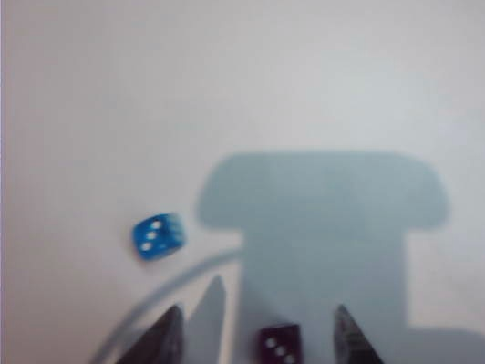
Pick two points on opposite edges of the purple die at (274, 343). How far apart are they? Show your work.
Physical size ≈ 1.3 cm
Opposite edges: (257, 343), (301, 343)
Apparent size = 301 - 257 = 44 px
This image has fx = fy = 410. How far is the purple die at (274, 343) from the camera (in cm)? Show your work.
Depth = focal length · physical size / apparent size = 410 · 1.3 / 44 = 12.1 cm
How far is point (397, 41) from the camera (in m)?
0.16
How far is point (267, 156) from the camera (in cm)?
15.0
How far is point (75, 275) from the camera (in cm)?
14.0
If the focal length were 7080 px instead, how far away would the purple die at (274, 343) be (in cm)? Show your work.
Depth = focal length · physical size / apparent size = 7080 · 1.3 / 44 = 209.2 cm
